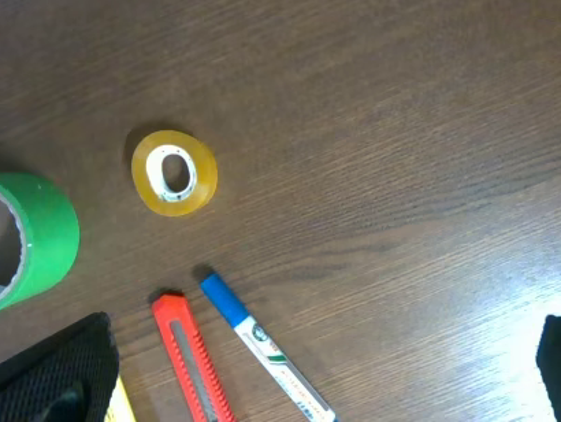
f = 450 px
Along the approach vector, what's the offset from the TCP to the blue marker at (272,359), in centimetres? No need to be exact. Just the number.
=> 15
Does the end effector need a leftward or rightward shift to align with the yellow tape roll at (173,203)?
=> left
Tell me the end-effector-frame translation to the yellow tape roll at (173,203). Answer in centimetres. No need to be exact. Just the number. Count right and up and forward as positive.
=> -11, -7, 19
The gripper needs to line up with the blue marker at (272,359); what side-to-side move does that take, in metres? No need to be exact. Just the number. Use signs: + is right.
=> -0.04
